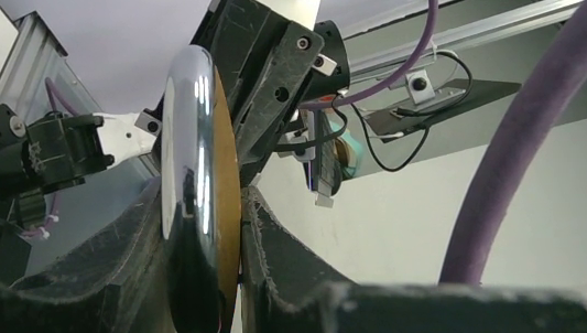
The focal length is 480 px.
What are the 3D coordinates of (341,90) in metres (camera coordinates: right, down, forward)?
(0.035, -0.056, 0.358)

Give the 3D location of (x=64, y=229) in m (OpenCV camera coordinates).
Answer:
(-0.331, 0.093, 0.656)

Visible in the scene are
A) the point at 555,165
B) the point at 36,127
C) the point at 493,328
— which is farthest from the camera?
the point at 555,165

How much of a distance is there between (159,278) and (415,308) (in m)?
0.05

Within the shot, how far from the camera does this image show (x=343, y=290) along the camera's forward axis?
35 mm

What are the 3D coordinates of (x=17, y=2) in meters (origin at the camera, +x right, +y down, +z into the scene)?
(-0.439, -0.260, 0.689)

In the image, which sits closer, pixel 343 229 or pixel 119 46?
pixel 119 46

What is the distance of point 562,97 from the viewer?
0.273 feet

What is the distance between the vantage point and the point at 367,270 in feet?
8.72

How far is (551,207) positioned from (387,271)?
87.0 cm

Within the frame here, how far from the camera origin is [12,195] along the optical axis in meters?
0.53

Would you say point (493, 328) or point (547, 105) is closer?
point (493, 328)

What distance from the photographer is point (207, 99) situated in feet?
0.35

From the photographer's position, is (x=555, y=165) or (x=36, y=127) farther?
(x=555, y=165)

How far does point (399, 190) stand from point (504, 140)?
2839mm

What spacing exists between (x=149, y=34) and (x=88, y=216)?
32.8 cm

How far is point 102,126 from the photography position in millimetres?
517

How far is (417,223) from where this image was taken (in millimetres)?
2745

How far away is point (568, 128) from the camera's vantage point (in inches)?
110.71

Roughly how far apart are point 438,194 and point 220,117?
2.81 m

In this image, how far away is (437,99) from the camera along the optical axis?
81.1 centimetres

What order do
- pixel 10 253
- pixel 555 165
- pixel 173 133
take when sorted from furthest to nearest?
1. pixel 555 165
2. pixel 10 253
3. pixel 173 133

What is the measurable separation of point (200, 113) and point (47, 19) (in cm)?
76.6
